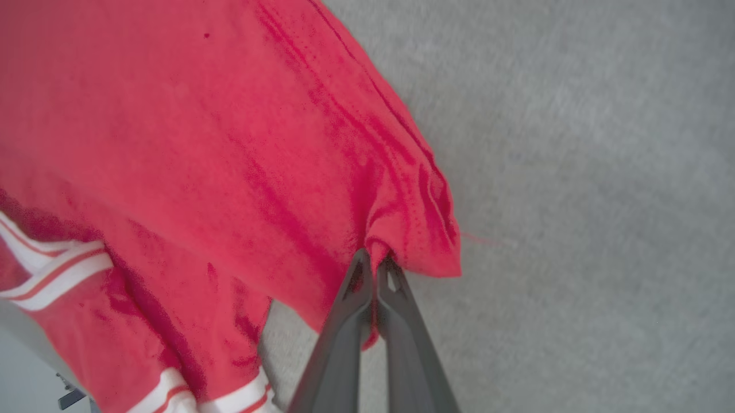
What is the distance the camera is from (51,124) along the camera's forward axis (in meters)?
0.139

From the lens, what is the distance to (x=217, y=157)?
13.1 centimetres

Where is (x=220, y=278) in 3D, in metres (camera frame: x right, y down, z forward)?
(-0.071, 0.035, 0.137)

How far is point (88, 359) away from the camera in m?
0.129

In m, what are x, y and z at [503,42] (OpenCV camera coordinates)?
(0.058, -0.069, 0.117)

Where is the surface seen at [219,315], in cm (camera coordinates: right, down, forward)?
(-7.1, 5.3, 13.6)

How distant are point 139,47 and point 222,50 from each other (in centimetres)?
4.3

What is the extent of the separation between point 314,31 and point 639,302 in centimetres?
18.5

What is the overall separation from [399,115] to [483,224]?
6.0cm

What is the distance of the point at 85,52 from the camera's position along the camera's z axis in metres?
0.135

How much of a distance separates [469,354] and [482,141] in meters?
0.098

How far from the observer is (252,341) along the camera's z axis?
13.6cm

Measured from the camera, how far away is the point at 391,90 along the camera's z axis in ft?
0.397

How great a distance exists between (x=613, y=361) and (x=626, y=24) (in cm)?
14.9

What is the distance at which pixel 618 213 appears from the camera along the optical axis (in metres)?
0.118

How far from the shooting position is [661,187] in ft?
0.380

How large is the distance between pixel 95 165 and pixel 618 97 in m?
0.245

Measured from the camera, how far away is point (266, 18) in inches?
4.79
